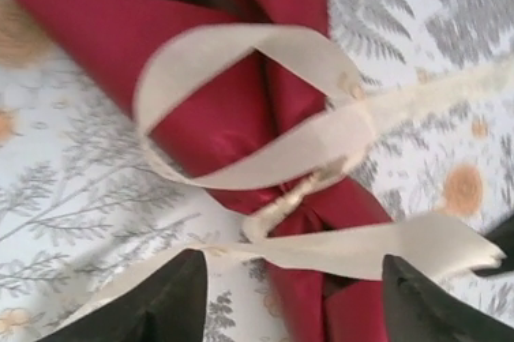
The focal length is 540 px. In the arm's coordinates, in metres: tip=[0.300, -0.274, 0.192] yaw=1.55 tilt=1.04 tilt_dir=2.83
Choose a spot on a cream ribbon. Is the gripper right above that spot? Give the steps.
Cream ribbon: at (327, 146)
Spot straight below the gripper: (159, 255)
Offset right in the image ≈ 0.066 m
Offset up in the image ≈ 0.055 m
Image right, in the arm's axes = (cos(yaw), sin(yaw)) = (cos(1.55), sin(1.55)) = (0.021, 1.000)
Image up, in the arm's axes = (-sin(yaw), cos(yaw)) = (-1.000, 0.021)
Move = offset right × image right + offset up × image up = 0.066 × (0.021, 1.000) + 0.055 × (-1.000, 0.021) = (-0.054, 0.067) m
Goal = tip + move = (0.300, -0.274) + (-0.054, 0.067) = (0.246, -0.207) m
Distance to move = √((-0.054)² + 0.067²) = 0.086 m
Lined up (within 0.02 m)? 0.086 ≥ 0.02, so no
